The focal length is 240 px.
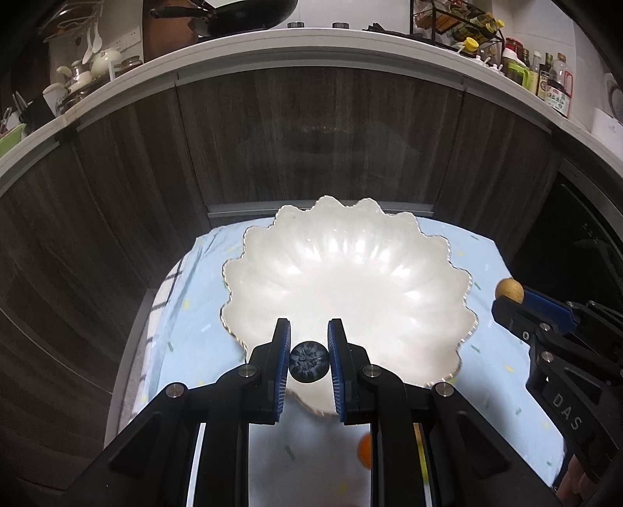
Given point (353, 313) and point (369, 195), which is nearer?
point (353, 313)

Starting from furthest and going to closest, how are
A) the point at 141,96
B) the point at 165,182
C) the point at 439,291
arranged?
the point at 165,182 → the point at 141,96 → the point at 439,291

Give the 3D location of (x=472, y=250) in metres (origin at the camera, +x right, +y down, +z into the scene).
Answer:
(0.290, -0.026, 0.354)

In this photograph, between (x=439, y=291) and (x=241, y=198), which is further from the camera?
(x=241, y=198)

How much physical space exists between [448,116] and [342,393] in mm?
548

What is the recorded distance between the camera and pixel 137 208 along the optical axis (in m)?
0.531

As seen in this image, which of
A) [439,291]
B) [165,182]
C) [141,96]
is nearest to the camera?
[439,291]

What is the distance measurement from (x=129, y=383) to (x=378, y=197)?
1.000 m

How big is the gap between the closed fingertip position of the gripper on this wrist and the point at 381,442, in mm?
88

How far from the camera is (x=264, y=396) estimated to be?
66 mm

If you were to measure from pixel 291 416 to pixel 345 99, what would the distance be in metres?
0.501

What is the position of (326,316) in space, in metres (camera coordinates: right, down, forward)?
(0.021, 0.062, 0.283)

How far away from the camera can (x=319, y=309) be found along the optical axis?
291 mm

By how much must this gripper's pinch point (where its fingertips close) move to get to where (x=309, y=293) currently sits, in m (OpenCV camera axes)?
(0.001, 0.001, 0.175)

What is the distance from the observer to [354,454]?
176mm

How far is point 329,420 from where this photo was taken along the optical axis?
0.203 m

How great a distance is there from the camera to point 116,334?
586 mm

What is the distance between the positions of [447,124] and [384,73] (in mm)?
179

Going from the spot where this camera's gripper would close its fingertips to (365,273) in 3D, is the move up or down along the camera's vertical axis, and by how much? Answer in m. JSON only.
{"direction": "up", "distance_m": 0.024}

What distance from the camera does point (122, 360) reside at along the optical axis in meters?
0.598

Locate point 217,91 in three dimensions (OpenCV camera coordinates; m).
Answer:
(-0.175, -0.334, 0.346)

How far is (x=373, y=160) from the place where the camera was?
18.42 inches

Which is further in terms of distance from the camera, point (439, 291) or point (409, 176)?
point (409, 176)

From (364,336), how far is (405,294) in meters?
0.087

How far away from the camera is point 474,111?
34.9 cm

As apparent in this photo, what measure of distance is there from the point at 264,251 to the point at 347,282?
0.116 metres

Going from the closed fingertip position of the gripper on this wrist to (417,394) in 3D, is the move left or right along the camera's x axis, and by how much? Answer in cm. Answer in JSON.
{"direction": "right", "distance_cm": 3.6}
